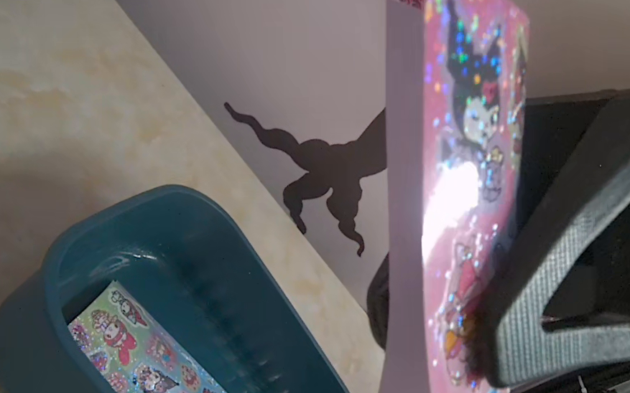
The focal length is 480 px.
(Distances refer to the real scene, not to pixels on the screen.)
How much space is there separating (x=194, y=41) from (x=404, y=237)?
0.579m

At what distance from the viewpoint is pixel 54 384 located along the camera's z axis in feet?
0.816

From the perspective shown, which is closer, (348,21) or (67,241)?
(67,241)

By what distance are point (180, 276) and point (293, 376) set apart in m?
0.115

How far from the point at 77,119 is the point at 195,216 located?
115mm

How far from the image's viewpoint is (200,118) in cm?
55.1

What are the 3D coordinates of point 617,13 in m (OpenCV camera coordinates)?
(0.079, -0.045, 0.118)

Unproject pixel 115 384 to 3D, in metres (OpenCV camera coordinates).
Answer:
(-0.113, 0.105, 0.307)

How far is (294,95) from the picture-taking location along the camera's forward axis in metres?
0.623

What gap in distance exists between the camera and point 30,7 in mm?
432

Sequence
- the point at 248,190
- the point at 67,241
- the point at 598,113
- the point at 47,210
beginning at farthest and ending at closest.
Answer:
the point at 248,190 > the point at 47,210 > the point at 67,241 > the point at 598,113

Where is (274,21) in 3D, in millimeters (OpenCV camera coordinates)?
(-37, -180, 590)

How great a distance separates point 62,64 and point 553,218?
417 mm

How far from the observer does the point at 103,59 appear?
471 mm

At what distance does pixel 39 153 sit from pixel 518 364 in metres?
0.357

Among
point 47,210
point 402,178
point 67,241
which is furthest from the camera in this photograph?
point 47,210

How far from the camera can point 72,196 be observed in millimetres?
369

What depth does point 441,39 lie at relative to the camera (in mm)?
72

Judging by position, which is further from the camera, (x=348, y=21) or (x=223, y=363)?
(x=348, y=21)

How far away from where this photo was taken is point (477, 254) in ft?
0.272

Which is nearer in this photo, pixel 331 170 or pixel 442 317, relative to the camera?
pixel 442 317

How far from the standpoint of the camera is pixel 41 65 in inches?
16.13

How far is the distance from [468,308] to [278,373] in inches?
13.63
